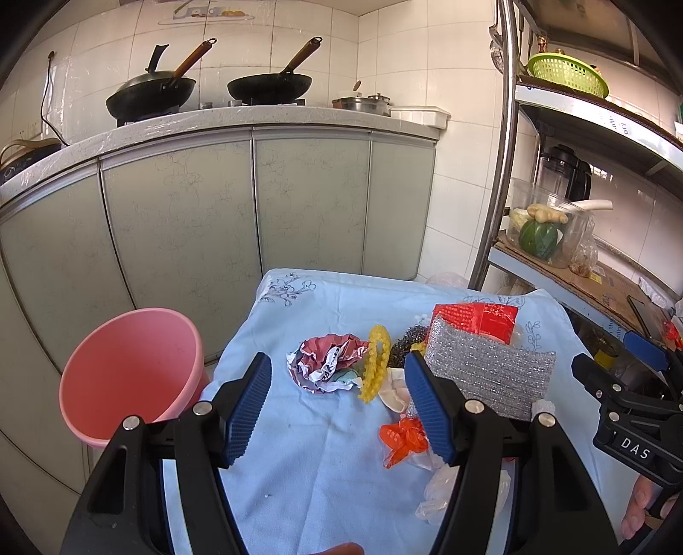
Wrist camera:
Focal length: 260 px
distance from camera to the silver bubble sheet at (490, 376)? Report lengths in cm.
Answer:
It's about 18.1 cm away.
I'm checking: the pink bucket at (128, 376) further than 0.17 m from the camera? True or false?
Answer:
true
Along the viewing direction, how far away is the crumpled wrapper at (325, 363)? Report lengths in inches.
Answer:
About 9.0 in from the camera.
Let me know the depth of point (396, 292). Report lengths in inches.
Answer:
Around 14.9 in.
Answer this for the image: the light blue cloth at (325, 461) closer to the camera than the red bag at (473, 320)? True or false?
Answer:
true
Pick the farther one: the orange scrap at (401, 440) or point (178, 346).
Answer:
Point (178, 346) lies farther out.
